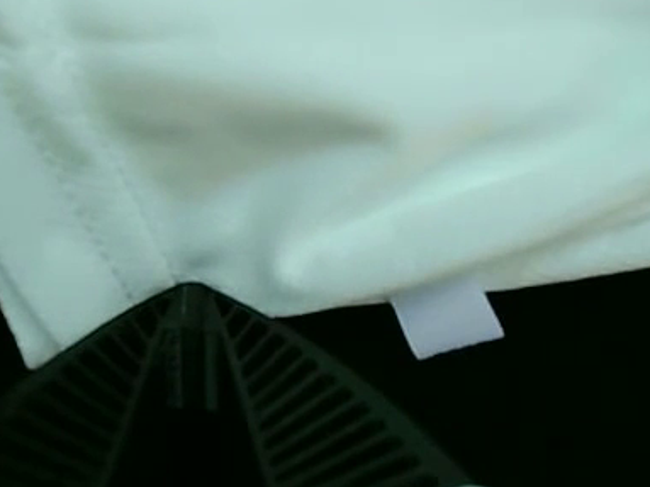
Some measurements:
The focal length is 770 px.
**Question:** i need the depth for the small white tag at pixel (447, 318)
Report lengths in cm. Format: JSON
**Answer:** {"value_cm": 15.1}

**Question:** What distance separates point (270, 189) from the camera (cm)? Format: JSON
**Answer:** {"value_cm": 14.2}

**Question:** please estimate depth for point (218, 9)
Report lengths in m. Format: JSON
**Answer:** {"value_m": 0.132}

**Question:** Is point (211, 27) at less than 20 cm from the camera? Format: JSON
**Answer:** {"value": true}

